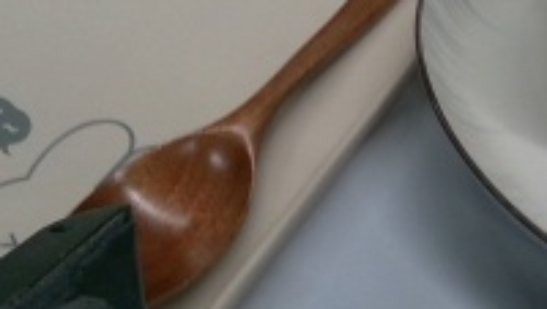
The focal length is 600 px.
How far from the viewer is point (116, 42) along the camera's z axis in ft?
0.769

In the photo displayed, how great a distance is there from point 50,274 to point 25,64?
7.00 inches

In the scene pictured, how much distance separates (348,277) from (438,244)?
1.09 inches

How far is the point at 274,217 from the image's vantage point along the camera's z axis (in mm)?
178

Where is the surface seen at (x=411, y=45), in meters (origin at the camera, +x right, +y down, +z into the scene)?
(0.050, -0.039, 0.210)

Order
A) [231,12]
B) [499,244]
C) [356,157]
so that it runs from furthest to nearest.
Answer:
[231,12], [356,157], [499,244]

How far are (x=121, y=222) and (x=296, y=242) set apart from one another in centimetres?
9.2

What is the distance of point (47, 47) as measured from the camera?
0.238m

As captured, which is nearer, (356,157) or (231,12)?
(356,157)

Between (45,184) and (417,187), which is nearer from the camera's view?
(417,187)

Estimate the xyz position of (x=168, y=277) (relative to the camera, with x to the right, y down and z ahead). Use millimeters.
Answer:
(-26, 31, 157)

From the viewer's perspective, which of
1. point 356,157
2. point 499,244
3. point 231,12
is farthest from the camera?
point 231,12

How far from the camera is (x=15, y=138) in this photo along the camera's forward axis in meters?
0.213

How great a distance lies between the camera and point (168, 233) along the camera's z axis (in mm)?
160

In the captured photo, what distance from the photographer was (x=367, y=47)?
8.40 inches

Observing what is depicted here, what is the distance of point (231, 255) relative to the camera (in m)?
0.173

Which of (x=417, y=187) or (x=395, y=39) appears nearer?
(x=417, y=187)

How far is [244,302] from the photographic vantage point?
0.165m

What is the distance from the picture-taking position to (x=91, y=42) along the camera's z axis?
9.30 inches

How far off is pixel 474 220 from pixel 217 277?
0.076m

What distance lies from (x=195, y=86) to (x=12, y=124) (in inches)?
2.39

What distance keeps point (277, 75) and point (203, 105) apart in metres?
0.027

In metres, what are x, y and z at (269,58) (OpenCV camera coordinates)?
(0.000, -0.034, 0.218)
